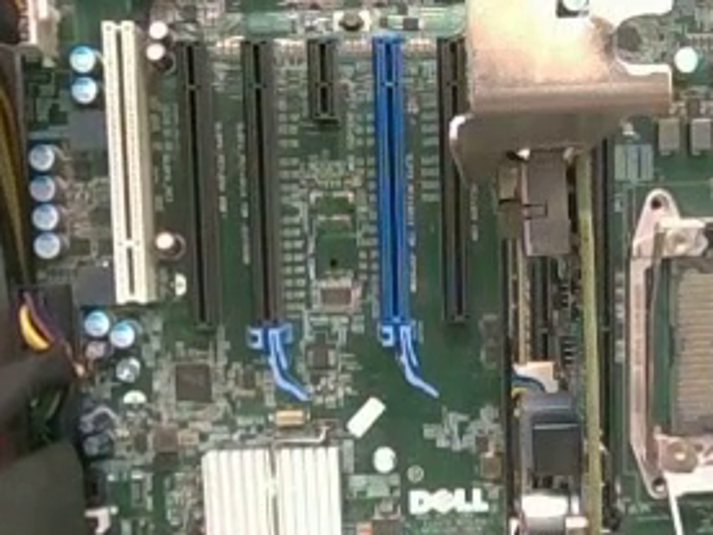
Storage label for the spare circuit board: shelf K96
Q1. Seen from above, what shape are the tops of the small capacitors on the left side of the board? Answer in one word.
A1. Round

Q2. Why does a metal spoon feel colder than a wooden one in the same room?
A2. Metal conducts heat away from your hand faster than wood does.

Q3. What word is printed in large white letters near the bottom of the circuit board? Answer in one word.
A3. DELL

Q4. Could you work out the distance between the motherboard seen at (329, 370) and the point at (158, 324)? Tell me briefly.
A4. About 6 centimetres.

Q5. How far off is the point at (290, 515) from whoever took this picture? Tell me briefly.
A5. About 33 centimetres.

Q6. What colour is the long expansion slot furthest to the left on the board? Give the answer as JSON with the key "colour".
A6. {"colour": "white"}

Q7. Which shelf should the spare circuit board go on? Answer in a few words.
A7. Shelf K96

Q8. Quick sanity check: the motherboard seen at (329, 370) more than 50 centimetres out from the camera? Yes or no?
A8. No.

